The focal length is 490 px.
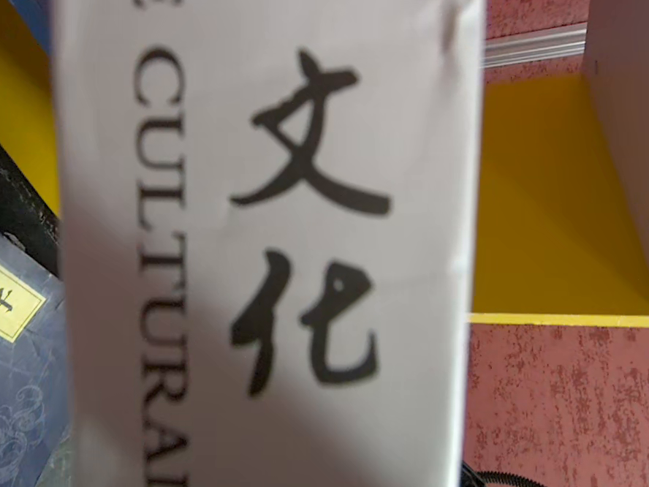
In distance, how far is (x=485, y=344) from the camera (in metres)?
0.807

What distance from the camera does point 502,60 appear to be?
0.847 m

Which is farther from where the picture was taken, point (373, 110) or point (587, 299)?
point (587, 299)

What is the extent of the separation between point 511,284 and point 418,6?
0.997ft

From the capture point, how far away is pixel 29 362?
12.12 inches

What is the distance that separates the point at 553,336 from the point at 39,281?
71.0 centimetres

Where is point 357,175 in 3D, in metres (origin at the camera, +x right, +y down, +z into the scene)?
(0.003, -0.007, 0.053)

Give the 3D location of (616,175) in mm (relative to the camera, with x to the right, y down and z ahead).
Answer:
(192, -46, 356)

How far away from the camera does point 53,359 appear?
32.5 cm

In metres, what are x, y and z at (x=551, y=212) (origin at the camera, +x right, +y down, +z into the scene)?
(0.149, -0.022, 0.353)

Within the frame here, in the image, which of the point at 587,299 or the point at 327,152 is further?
the point at 587,299

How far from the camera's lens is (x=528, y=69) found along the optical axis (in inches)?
33.44

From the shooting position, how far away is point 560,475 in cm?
76.2

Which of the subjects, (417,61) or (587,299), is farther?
(587,299)

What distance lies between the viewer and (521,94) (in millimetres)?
416

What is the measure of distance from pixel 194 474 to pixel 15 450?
331 millimetres

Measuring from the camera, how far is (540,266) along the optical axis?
0.334 metres

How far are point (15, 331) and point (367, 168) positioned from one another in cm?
31.7

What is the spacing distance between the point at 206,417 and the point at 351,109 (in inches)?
1.39

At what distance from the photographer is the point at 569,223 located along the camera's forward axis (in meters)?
0.346

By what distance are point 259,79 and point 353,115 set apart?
1.0 cm
